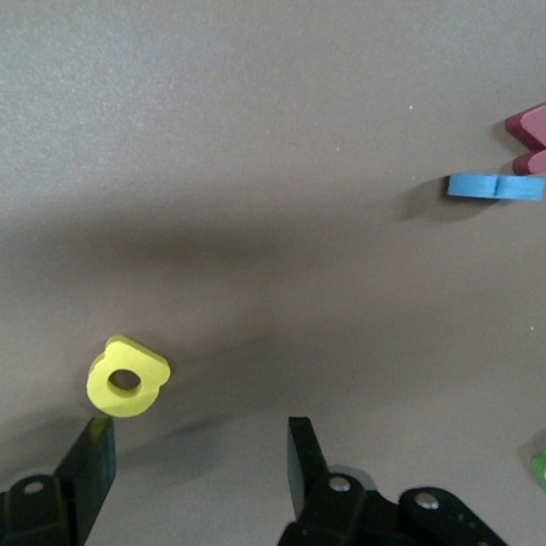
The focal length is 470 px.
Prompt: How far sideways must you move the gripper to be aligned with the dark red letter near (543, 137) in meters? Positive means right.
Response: +0.131

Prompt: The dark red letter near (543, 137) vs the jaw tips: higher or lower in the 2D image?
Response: higher

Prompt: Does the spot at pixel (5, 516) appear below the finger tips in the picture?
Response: yes

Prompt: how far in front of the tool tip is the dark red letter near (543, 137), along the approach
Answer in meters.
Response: 0.022

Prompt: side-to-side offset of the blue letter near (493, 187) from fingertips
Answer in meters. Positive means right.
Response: +0.102

